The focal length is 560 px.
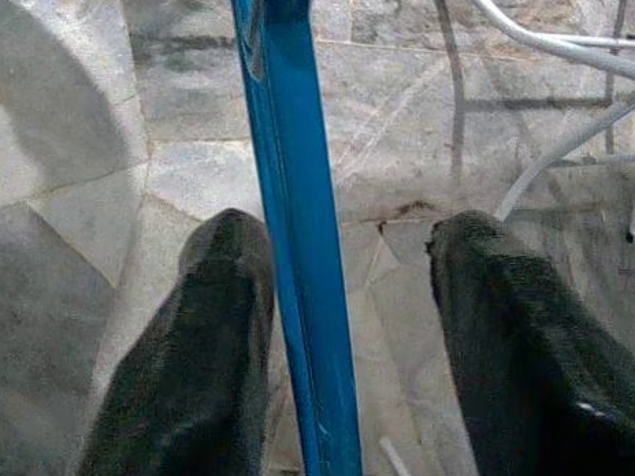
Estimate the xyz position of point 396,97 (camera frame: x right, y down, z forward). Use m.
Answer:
(0.128, -0.230, 0.903)

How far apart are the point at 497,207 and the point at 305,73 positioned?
953 mm

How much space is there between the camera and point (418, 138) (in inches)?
36.44

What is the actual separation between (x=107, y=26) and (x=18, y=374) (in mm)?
482

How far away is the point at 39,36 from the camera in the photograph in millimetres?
695

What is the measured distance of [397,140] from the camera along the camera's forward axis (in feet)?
2.99

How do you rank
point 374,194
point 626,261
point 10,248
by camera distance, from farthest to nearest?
1. point 626,261
2. point 374,194
3. point 10,248

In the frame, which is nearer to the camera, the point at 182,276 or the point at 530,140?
the point at 182,276

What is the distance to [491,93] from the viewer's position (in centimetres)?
96.7

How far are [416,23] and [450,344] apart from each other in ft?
2.94

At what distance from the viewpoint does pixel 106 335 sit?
77.7 centimetres

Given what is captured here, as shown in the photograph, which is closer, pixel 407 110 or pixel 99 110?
pixel 99 110

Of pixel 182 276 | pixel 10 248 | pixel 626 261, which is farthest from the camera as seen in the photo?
pixel 626 261

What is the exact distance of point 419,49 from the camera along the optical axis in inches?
35.66

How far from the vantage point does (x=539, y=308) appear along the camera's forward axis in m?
0.07

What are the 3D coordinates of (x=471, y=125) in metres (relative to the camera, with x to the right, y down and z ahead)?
(0.267, -0.196, 0.959)

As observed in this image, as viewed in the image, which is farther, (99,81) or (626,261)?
(626,261)

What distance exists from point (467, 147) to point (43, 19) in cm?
68.0

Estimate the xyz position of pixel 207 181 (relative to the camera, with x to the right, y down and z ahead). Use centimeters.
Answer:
(-16.1, -8.2, 79.7)

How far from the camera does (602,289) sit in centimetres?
108.4

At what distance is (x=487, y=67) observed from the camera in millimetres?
957

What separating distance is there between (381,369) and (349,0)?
1.972ft
